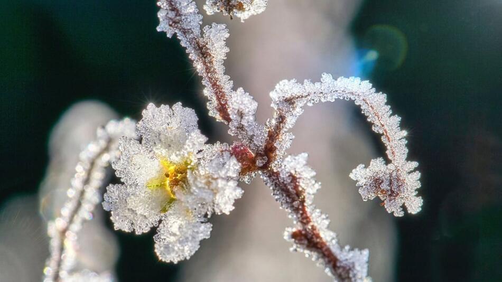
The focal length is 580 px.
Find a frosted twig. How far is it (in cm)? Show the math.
Pixel: (383, 123)
Opposite edges: (282, 81), (421, 198)
Apparent size = sqrt((421 - 282)^2 + (198 - 81)^2) = 182 px
Actual size: about 1.6 cm
Depth = focal length * actual size / apparent size = 580 * 1.6 / 182 = 5.1 cm
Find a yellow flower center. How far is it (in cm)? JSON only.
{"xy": [170, 179], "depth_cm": 5.6}
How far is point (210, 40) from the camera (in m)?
0.049
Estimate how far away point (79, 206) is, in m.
0.045
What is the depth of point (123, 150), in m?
0.055
